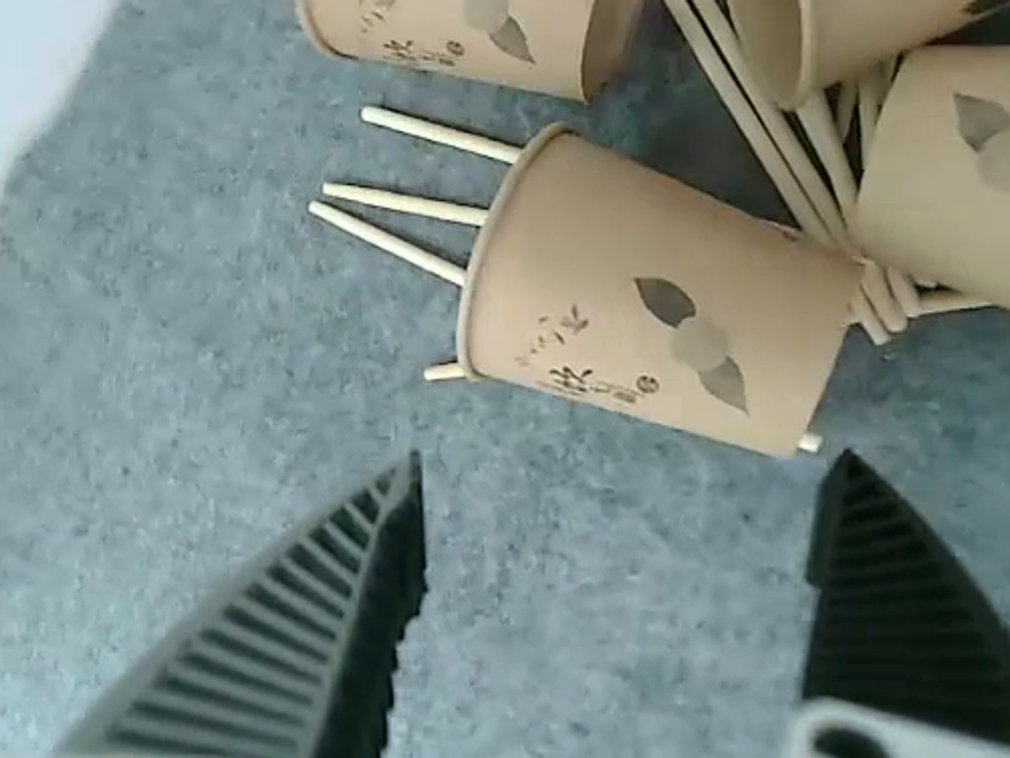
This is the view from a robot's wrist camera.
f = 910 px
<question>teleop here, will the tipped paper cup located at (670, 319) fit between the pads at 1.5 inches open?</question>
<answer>No.</answer>
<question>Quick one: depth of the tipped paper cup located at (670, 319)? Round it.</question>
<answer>0.21 metres.</answer>
